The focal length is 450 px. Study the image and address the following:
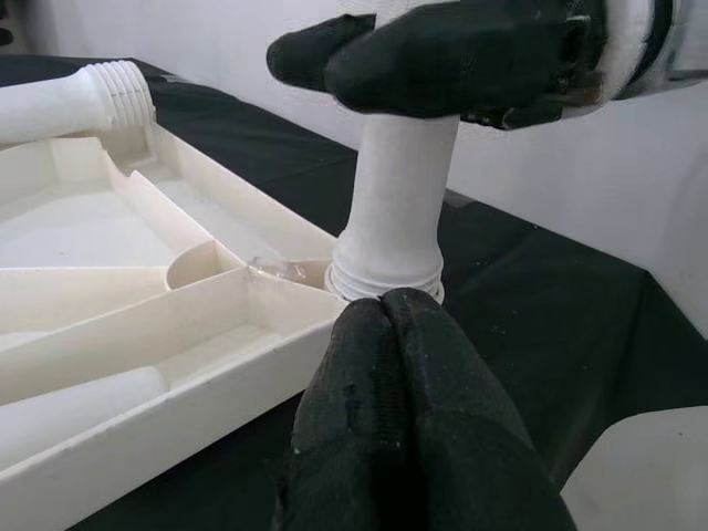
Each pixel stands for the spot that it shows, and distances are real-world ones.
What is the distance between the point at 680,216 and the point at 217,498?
1.175 ft

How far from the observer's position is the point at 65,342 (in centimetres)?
18.6

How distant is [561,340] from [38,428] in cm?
27.1

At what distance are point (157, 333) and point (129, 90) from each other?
22.8cm

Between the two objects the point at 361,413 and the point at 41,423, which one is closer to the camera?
the point at 361,413

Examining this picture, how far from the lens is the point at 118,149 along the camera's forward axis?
0.363 m

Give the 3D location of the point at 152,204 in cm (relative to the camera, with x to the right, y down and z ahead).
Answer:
(-14.1, -4.2, 30.6)

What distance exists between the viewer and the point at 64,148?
0.335 metres

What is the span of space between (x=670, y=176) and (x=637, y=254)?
0.220ft

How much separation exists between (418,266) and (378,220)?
30mm

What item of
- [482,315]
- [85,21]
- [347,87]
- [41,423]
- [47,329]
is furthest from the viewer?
[85,21]

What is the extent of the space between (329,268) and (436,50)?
13.4cm

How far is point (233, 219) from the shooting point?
0.335m

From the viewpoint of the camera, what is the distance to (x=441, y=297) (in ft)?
0.772

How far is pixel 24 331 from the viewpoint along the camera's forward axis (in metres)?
0.222

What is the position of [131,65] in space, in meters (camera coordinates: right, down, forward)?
(-0.172, -0.151, 0.338)

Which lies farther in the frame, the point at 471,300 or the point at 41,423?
the point at 471,300

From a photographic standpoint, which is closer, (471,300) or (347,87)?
(347,87)

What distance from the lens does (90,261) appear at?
26.6 centimetres

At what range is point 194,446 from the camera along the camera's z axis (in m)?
0.176

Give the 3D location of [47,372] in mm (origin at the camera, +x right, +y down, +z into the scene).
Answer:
(-126, 43, 182)

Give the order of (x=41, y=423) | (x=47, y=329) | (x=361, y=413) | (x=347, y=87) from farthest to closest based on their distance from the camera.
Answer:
(x=47, y=329), (x=41, y=423), (x=347, y=87), (x=361, y=413)

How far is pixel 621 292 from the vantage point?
13.56 inches
